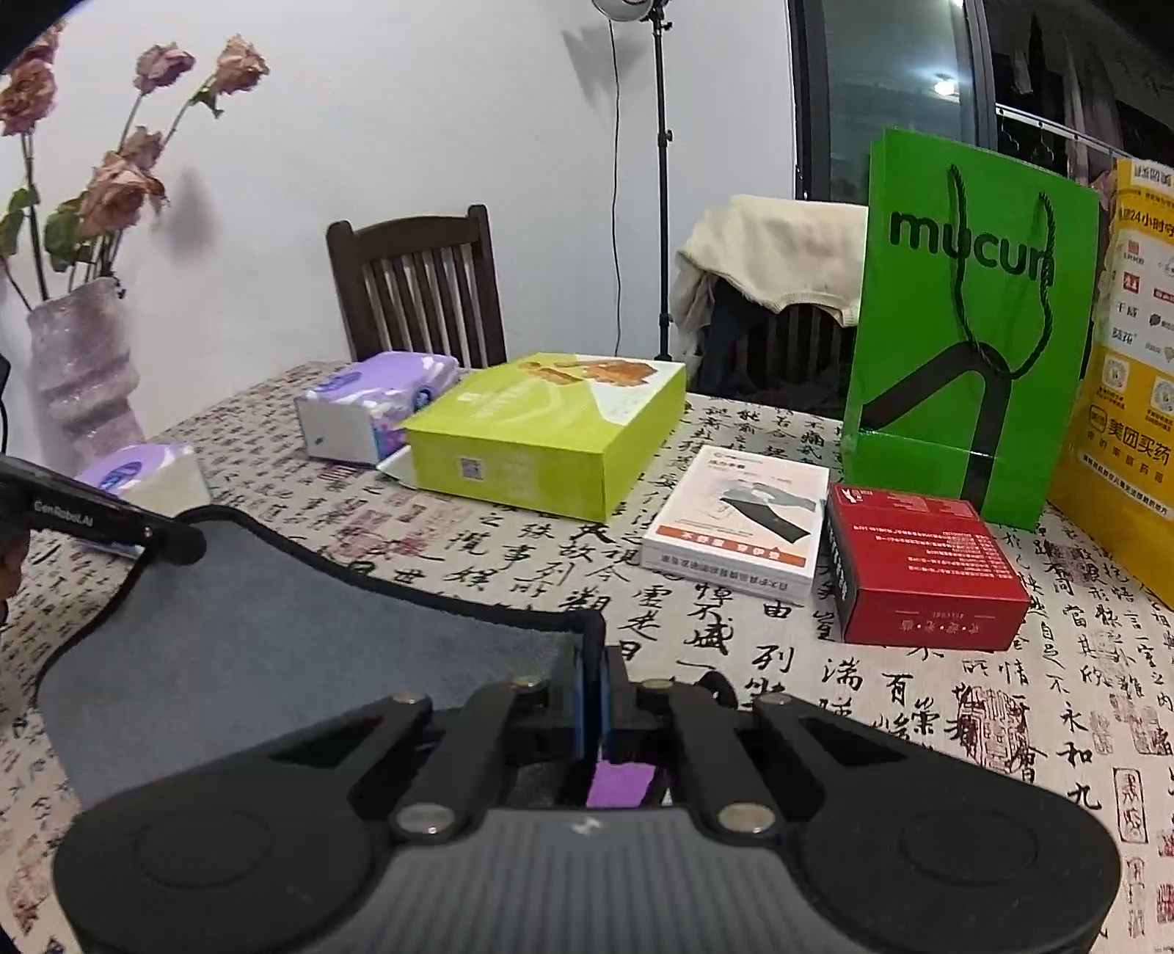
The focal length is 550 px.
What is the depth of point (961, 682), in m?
0.219
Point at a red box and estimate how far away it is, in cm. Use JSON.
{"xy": [925, 566], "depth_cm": 24.5}
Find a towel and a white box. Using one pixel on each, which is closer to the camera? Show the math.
Towel: pixel (294, 646), depth ~ 19.4 cm
White box: pixel (742, 522), depth ~ 30.8 cm
Comparison: 19.4 < 30.8
Answer: towel
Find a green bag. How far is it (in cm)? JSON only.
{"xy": [969, 323], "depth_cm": 28.0}
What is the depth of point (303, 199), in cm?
69.2
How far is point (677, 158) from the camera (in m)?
1.360
